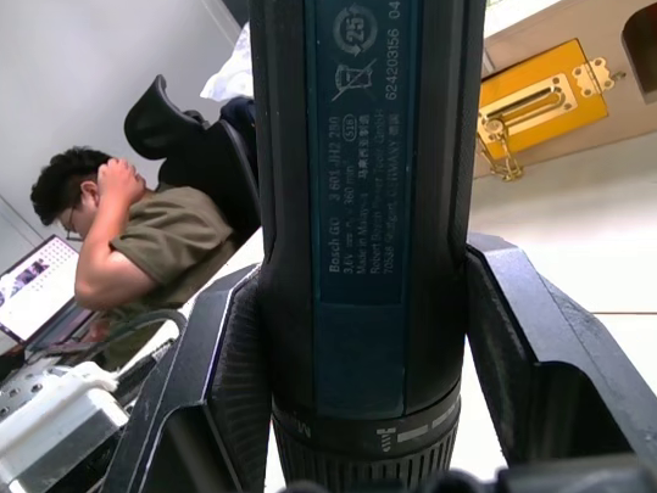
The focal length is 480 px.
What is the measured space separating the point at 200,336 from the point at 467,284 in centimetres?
4.4

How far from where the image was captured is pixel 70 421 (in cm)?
17.1

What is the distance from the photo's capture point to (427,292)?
0.074 metres

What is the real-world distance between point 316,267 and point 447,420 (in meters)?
0.039

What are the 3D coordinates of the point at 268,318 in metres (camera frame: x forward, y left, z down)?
(0.081, 0.010, 0.012)

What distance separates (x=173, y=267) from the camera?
885 mm

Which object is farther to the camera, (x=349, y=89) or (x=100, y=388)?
(x=100, y=388)

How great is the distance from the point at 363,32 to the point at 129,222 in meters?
0.958

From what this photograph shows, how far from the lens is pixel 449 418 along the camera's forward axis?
3.38 inches

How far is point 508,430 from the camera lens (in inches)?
2.60

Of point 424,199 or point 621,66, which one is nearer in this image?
point 424,199

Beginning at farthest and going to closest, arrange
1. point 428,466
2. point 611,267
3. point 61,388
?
point 611,267, point 61,388, point 428,466

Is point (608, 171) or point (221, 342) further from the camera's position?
point (608, 171)

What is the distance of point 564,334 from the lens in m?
0.061

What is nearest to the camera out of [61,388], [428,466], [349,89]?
[349,89]

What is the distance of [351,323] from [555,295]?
1.17 inches

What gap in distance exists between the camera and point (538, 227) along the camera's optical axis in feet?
1.171

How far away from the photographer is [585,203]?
35.1 cm

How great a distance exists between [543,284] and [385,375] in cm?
2.8

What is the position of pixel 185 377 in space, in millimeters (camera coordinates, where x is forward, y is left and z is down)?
(63, 19, 17)

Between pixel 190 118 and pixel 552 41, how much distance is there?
2.490 feet

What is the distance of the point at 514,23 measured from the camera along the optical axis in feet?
1.165

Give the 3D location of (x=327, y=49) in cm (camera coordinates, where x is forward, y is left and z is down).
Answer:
(6.2, 0.0, -2.6)
